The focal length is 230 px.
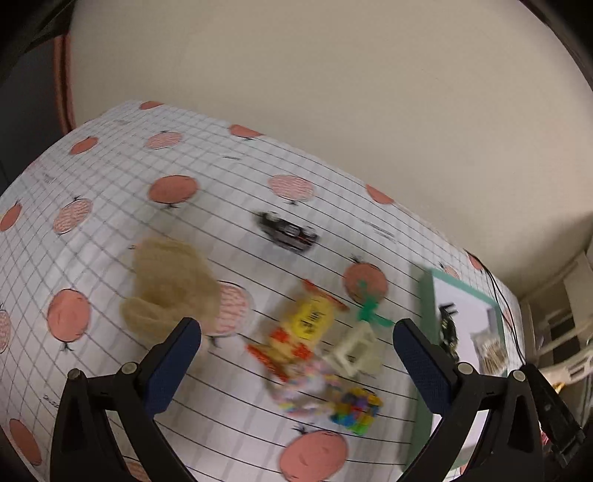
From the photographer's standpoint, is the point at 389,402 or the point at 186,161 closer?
the point at 389,402

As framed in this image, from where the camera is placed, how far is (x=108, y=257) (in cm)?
19.4

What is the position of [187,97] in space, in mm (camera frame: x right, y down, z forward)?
(-254, -371, 397)

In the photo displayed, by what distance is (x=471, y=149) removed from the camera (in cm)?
31.3

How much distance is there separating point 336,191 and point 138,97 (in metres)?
0.606

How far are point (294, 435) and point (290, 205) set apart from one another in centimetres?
28.2

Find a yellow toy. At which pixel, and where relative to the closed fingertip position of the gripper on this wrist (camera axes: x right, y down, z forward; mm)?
(308,323), offset (12, 28, 72)

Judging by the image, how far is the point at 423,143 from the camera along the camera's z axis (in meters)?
0.354

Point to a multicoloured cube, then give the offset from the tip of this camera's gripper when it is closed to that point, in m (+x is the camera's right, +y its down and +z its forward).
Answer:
(356,410), offset (0.053, 0.101, 0.030)

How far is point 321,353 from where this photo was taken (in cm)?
21.6

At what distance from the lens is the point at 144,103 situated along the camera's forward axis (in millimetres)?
391

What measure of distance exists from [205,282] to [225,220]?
0.133m

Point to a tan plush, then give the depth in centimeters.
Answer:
[171, 286], 14.4 centimeters

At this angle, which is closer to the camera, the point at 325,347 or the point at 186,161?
the point at 325,347

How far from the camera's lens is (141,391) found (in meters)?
0.052

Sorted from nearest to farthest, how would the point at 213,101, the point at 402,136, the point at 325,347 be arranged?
the point at 325,347
the point at 402,136
the point at 213,101

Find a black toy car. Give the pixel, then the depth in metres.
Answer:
[287,232], 0.253 metres

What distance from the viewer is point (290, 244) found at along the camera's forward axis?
0.256m

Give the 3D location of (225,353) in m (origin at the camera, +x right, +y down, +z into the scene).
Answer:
(-0.064, 0.090, 0.190)

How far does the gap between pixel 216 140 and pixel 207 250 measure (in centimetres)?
23.9

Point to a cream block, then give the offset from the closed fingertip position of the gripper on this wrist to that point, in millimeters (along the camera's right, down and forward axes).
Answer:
(356, 345), offset (59, 53, 73)

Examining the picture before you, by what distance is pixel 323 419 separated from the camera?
177 millimetres
